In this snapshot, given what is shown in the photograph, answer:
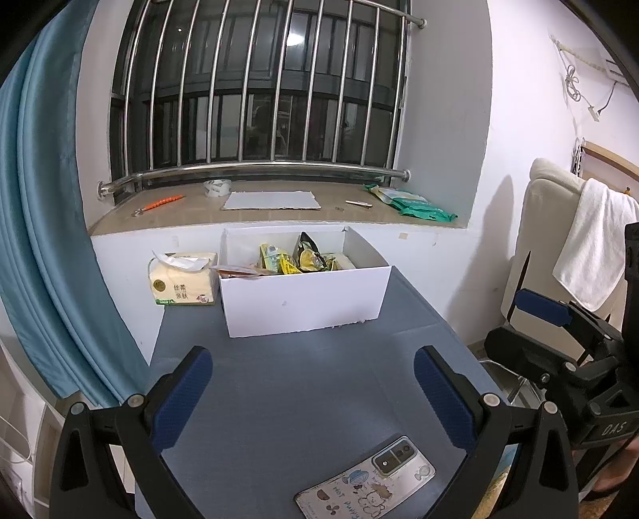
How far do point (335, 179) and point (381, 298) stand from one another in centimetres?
82.2

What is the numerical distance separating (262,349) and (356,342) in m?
0.162

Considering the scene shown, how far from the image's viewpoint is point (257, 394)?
31.1cm

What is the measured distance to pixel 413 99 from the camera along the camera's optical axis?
85.4 cm

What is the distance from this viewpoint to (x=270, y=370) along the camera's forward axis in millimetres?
350

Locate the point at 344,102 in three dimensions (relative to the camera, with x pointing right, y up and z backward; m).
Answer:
(0.124, 0.742, -0.852)

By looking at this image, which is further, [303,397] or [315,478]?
[303,397]

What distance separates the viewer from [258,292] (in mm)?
361

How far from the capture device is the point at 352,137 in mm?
937

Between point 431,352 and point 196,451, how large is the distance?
0.961 ft

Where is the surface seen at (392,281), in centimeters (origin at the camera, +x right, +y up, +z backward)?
(19.8, -1.3, -60.7)

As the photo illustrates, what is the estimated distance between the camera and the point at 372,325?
45.9 cm

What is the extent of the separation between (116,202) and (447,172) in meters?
1.267

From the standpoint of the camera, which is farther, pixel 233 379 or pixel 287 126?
pixel 287 126

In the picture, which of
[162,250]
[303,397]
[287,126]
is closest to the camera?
[303,397]

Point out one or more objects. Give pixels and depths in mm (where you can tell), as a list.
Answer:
- cream chair (539, 224)
- blue-grey table (304, 383): 336 mm

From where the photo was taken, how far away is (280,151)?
0.910m

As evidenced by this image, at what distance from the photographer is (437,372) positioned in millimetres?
86
